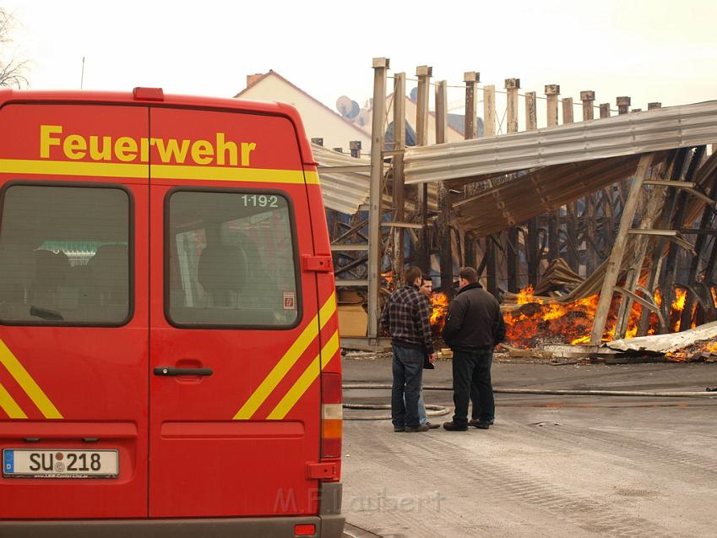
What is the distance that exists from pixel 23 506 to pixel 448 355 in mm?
20189

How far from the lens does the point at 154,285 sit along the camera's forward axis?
5.49m

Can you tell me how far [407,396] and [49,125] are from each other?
300 inches

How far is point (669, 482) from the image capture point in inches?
364

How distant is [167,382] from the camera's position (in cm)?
551

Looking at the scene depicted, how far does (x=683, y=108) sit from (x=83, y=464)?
18767 millimetres

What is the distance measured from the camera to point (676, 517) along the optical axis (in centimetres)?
791

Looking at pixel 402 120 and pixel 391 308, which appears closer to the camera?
pixel 391 308

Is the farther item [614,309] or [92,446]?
[614,309]

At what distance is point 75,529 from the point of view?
532 centimetres

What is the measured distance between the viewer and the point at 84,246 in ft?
17.9

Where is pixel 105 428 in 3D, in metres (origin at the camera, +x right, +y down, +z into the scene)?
(-1.16, 0.73, 5.47)

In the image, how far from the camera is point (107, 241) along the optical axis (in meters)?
5.47

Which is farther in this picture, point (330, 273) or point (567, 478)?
point (567, 478)

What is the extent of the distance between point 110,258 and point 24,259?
15.0 inches

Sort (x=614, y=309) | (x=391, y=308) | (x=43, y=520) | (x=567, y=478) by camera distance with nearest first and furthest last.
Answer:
(x=43, y=520) → (x=567, y=478) → (x=391, y=308) → (x=614, y=309)

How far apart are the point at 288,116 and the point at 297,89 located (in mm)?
58665

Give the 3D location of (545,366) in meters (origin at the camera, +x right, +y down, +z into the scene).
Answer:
(3.61, 1.87, 22.90)

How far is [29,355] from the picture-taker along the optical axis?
17.7 ft

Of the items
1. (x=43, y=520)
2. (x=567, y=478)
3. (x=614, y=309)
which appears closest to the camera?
(x=43, y=520)

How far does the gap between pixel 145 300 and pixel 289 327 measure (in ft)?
2.23

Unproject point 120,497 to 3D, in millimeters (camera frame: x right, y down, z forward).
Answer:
(-1087, 1040, 5430)

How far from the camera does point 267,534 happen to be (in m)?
5.49
